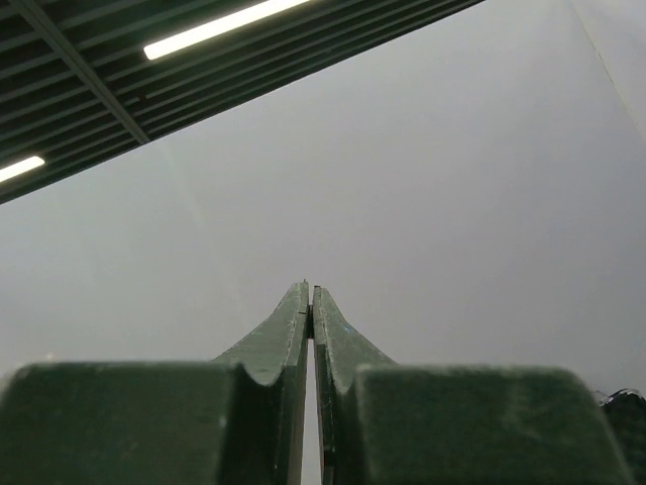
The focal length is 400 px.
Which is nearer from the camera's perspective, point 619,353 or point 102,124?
point 619,353

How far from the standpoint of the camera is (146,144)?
0.669 metres

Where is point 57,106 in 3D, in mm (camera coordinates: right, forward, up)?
(-1464, 2219, 791)

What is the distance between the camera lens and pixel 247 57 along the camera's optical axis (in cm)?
260.2

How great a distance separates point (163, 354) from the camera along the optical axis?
636 millimetres

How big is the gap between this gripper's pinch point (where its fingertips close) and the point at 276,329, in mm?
52

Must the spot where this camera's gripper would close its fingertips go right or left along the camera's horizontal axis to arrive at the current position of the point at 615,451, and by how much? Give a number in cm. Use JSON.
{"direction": "right", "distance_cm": 2.5}

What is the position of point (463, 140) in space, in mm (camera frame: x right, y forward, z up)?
(276, 731, 195)

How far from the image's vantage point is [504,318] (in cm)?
70.5

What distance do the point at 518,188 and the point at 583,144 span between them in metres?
0.165

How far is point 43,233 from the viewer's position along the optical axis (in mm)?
633

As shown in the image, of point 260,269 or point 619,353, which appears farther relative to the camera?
point 619,353

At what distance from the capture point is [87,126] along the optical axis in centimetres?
248.8

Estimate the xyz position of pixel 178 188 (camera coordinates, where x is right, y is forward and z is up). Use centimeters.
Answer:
(-23.1, 66.7, 9.7)

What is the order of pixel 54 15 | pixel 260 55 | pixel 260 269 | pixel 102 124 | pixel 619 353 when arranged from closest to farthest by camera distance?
pixel 260 269, pixel 619 353, pixel 54 15, pixel 102 124, pixel 260 55

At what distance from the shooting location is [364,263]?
690mm

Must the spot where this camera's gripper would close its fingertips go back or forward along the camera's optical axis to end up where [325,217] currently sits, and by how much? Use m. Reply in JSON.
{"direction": "forward", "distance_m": 0.542}

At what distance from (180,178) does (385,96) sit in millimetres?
394

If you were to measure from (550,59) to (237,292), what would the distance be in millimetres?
744

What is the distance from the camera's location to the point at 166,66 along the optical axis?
2.309 meters

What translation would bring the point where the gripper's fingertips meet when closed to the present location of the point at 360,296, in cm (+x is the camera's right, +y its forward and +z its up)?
(8.0, 53.5, -6.9)

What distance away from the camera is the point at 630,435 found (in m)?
0.645

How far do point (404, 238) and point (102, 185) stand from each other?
0.521 meters

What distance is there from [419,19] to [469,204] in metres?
3.164

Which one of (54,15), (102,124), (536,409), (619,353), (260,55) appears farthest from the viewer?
(260,55)

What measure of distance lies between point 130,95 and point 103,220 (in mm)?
2102
